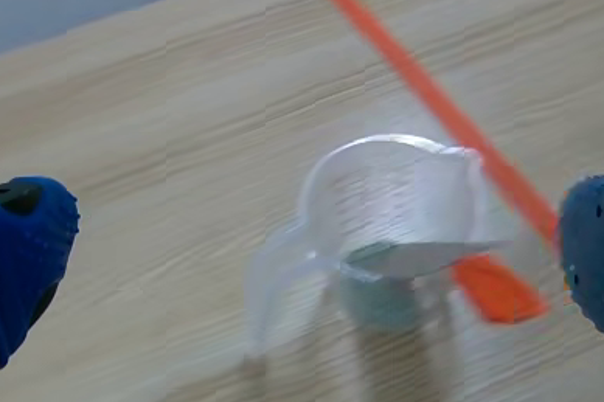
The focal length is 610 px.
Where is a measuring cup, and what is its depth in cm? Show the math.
Location: (381, 193)
Endpoints: (347, 145), (378, 328)
Apparent size = √((378 - 347)² + (328 - 145)²) = 186 px
Actual size ≈ 11.2 cm
Depth = focal length · actual size / apparent size = 610 · 11.2 / 186 = 36.7 cm
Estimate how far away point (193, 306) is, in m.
0.391
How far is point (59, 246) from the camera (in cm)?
10.7
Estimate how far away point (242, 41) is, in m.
0.554
